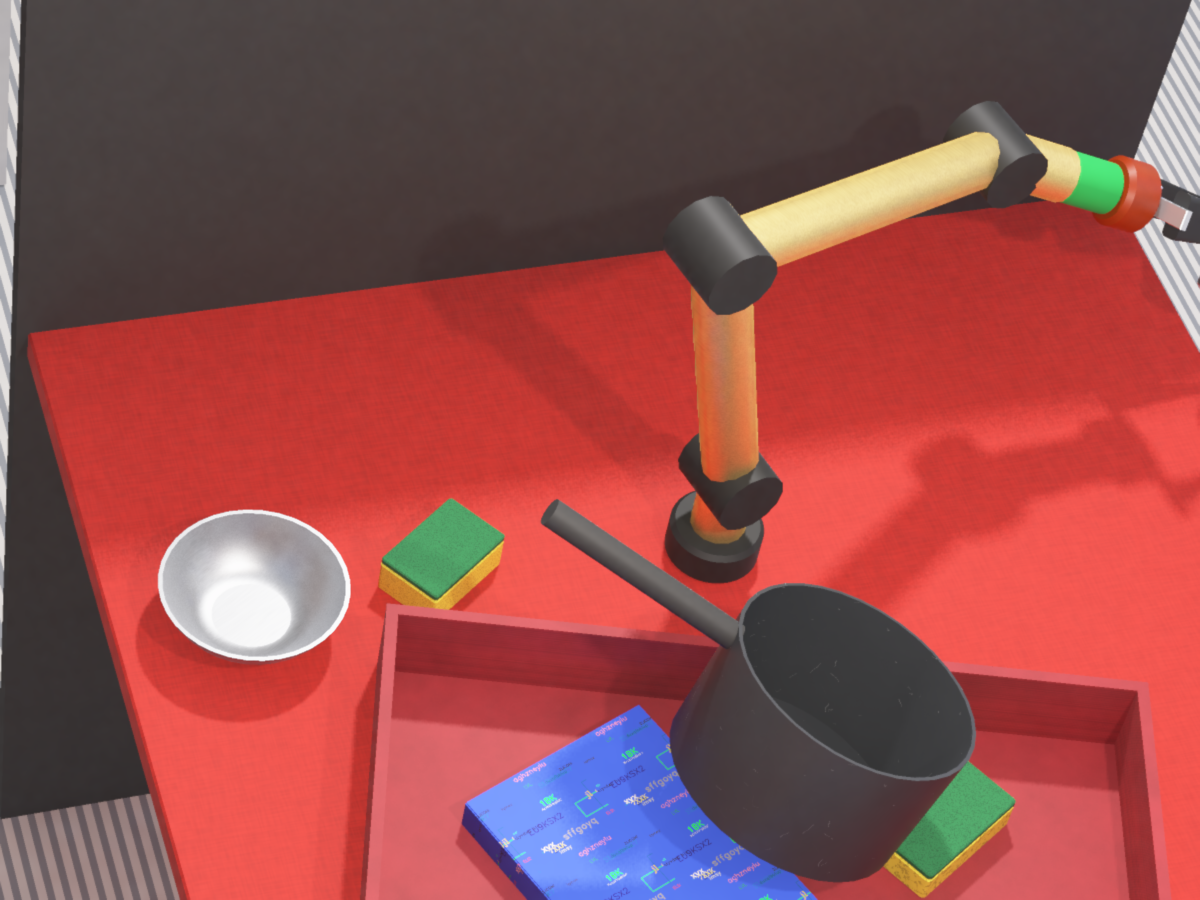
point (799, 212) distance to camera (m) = 2.6
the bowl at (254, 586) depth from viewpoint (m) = 2.8
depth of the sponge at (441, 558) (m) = 2.8
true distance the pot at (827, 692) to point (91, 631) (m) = 0.8
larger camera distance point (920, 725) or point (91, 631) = point (91, 631)
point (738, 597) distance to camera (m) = 2.9
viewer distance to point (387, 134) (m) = 2.9
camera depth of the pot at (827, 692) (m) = 2.7
